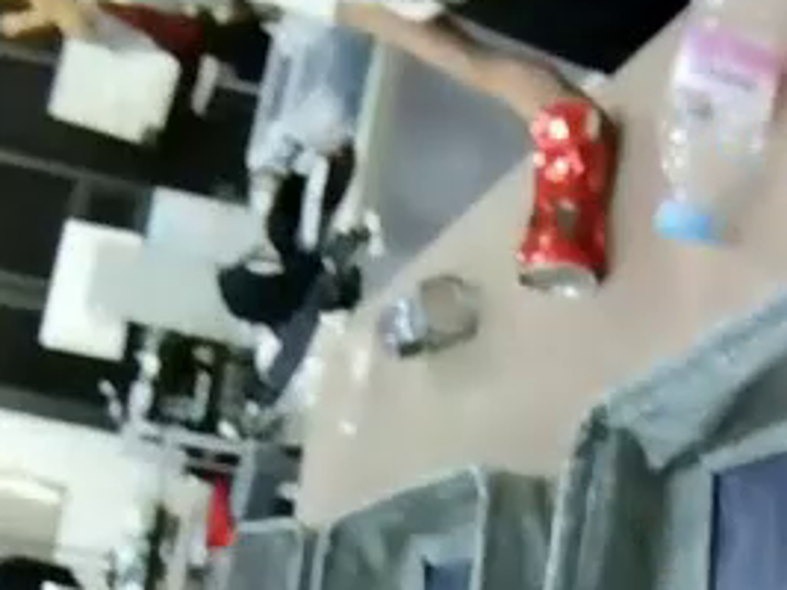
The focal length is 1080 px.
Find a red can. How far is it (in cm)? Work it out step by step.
Pixel: (570, 190)
Edges: (535, 192), (612, 197)
Size in the image = sqrt((612 - 535)**2 + (197 - 192)**2) = 77 px
True size ~ 5.0 cm
Depth = focal length * true size / size in the image = 1080 * 5.0 / 77 = 70.1 cm
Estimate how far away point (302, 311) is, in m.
2.088
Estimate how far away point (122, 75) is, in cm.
491.9
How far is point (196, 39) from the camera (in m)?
4.970
